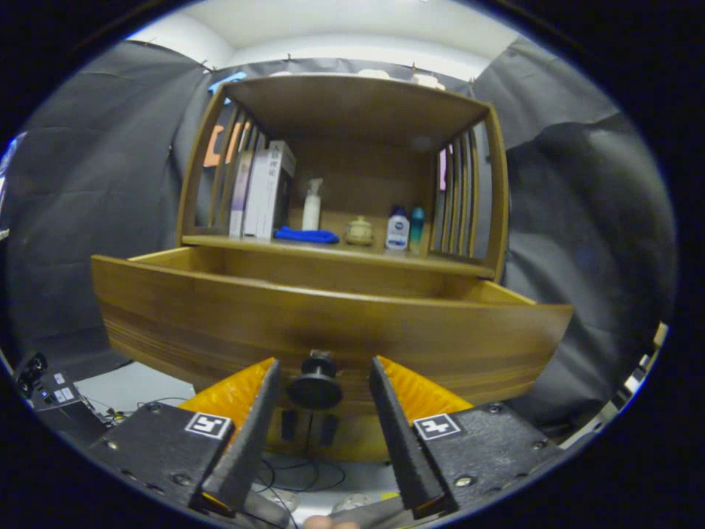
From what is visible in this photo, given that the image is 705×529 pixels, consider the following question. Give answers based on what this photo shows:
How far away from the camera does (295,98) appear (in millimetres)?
379

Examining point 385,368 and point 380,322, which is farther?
point 380,322

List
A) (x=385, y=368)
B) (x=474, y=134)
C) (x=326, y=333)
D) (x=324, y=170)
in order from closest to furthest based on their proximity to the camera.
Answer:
1. (x=385, y=368)
2. (x=326, y=333)
3. (x=474, y=134)
4. (x=324, y=170)

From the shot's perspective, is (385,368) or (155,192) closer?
(385,368)

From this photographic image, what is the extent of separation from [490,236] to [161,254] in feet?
1.701

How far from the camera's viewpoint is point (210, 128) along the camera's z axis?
31.0 cm

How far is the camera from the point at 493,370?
0.566 ft

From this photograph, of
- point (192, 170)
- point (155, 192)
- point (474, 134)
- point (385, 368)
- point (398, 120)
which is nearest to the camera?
point (385, 368)

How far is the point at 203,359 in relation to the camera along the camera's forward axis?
0.504ft

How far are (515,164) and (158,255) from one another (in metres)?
1.325

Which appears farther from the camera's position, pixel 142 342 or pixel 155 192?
pixel 155 192

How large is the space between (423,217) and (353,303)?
1.820 ft

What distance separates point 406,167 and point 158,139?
3.870ft

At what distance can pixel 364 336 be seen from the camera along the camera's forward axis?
0.512 feet

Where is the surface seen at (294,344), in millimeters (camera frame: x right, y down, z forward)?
(-40, 65, 155)

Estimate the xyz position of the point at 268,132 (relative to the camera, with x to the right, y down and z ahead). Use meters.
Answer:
(-0.238, -0.454, 0.565)

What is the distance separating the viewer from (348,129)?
0.551 m

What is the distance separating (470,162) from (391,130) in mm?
229

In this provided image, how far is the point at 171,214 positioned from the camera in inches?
33.86

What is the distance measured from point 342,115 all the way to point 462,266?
477 millimetres

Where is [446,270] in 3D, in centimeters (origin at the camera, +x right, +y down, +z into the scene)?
(14.2, 1.0, 33.8)

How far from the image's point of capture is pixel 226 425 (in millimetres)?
57

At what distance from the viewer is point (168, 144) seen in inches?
30.61
